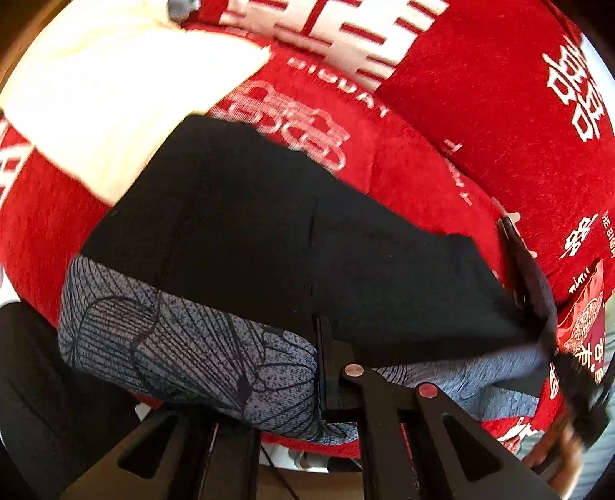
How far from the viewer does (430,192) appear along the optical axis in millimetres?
288

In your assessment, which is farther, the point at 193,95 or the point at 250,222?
the point at 193,95

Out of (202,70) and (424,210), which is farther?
(424,210)

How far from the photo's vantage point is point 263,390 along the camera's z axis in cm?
6.6

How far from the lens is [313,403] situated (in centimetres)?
7.1

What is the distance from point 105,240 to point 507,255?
57.6 centimetres

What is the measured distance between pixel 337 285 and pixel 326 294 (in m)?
0.010

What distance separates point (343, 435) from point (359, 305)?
0.084m

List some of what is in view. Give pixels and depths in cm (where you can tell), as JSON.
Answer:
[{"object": "white pillow", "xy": [96, 96]}, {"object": "pants", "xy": [269, 231], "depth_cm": 12.7}, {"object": "red bed cover", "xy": [461, 96], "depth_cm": 26.3}]

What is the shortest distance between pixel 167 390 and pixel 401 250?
0.173 metres

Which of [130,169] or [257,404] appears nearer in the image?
[257,404]

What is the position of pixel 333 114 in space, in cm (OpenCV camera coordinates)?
(3.2, -18.0, 24.9)

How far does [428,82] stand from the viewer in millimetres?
271

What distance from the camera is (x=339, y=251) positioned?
0.151 m

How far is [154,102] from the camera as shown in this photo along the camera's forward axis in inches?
5.27

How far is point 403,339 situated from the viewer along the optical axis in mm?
152

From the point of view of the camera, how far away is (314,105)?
23.5cm

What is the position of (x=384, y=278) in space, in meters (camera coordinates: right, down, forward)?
(0.054, 0.012, 0.160)
